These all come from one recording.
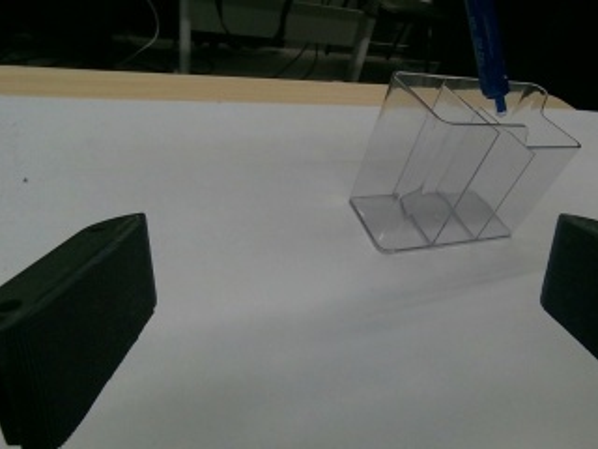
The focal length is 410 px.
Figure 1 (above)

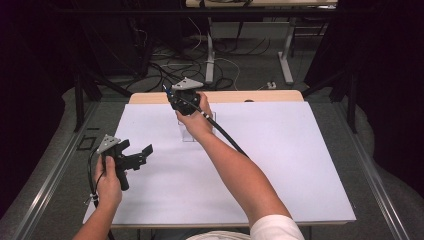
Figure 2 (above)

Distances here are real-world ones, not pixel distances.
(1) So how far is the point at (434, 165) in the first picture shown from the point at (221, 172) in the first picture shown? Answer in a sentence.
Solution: Going straight from the point at (434, 165) in the first picture shown to the point at (221, 172) in the first picture shown covers 6.1 in.
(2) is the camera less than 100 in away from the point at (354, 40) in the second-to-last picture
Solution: yes
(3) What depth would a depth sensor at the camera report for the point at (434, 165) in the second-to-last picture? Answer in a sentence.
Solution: The point at (434, 165) in the second-to-last picture has a depth from the camera of 8.9 in.
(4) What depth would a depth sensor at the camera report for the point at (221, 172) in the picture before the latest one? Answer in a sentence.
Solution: The range from the camera to the point at (221, 172) in the picture before the latest one is 11.9 in.
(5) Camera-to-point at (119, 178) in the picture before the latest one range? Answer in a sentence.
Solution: The point at (119, 178) in the picture before the latest one appears at a camera distance of 10.9 in.
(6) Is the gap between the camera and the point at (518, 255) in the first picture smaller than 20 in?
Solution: yes
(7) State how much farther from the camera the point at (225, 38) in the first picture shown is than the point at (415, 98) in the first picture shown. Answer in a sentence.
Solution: The distance from the camera to the point at (225, 38) in the first picture shown exceeds that to the point at (415, 98) in the first picture shown by 64.9 in.
